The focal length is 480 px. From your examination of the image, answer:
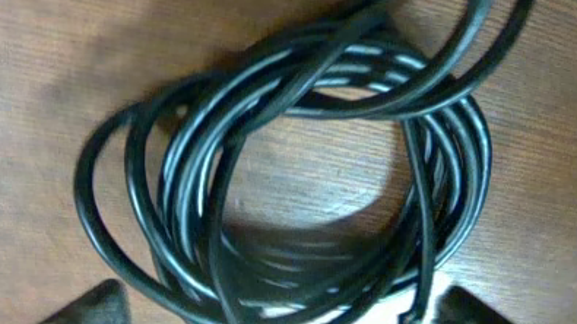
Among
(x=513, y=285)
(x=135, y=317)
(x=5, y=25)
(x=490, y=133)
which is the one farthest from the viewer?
(x=513, y=285)

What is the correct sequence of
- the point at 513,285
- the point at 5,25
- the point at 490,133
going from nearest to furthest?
the point at 5,25 < the point at 490,133 < the point at 513,285

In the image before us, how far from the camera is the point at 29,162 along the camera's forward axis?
0.509ft

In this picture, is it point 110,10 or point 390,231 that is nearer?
point 110,10

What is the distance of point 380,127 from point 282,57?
5.2 cm

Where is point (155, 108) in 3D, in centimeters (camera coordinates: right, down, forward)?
(-4.1, -1.6, 14.5)

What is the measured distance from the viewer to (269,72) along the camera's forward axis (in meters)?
0.136

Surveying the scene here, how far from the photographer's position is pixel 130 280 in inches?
5.89

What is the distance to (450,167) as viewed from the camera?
0.167m

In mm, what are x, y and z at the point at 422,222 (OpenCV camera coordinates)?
(49, 22, 173)

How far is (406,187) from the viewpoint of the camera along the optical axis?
0.182 metres

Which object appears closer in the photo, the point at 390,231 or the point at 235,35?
the point at 235,35

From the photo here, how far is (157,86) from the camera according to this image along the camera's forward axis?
152mm

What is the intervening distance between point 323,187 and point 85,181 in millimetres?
81

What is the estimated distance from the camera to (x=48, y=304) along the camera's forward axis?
177 millimetres

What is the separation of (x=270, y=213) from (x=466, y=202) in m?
0.072

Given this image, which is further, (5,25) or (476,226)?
(476,226)

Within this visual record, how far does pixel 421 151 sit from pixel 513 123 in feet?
0.138

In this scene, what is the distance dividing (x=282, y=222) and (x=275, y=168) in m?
0.023

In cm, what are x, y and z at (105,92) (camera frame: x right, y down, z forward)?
(-5.8, -2.2, 15.0)

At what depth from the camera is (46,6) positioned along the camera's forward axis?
13.7 centimetres

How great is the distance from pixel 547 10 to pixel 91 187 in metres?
0.164

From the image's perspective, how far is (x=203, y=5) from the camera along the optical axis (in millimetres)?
144
